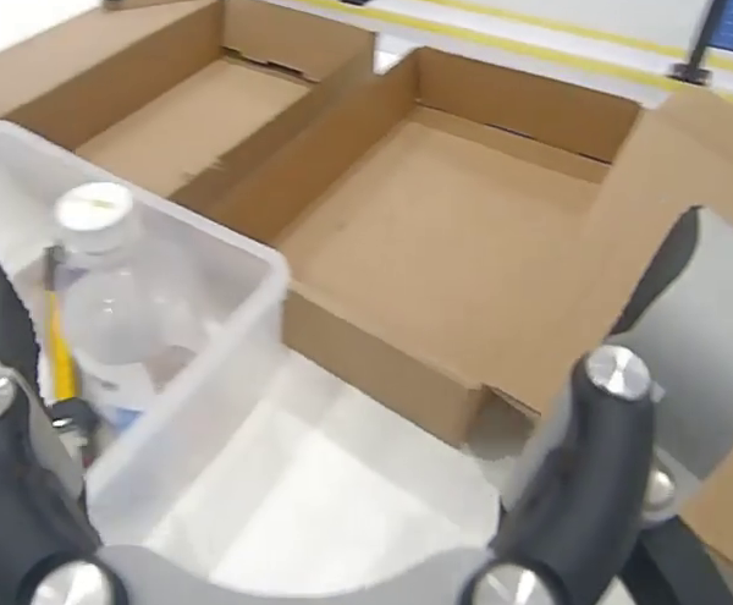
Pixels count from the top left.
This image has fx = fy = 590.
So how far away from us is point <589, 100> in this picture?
50.2 cm

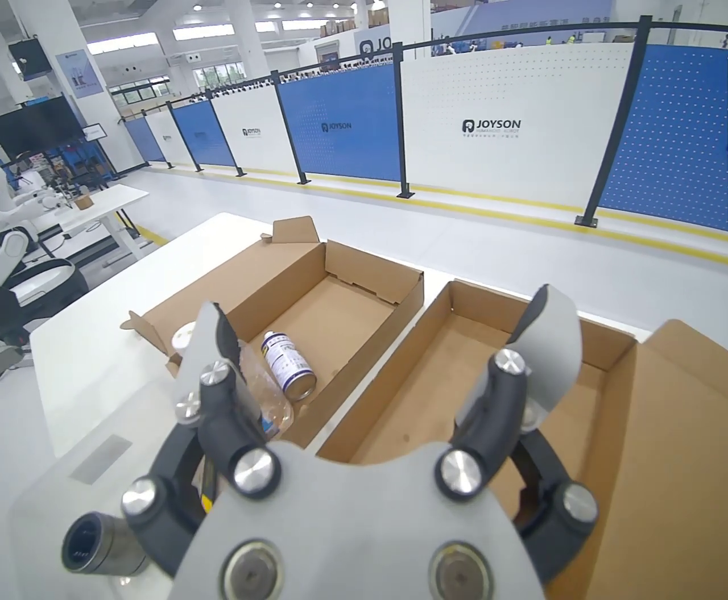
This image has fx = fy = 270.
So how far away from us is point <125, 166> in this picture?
553.2 cm

